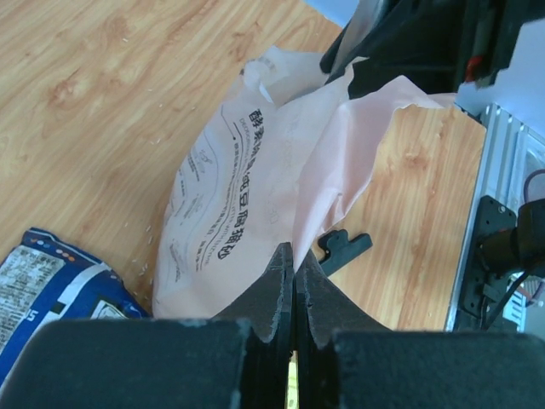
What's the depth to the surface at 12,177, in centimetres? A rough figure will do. 39 centimetres
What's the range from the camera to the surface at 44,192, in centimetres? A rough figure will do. 39 centimetres
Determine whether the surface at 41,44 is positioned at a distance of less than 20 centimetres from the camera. nope
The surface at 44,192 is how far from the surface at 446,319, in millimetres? 508 millimetres
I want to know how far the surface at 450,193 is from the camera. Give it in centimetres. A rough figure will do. 56 centimetres
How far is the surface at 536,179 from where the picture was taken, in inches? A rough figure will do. 25 inches
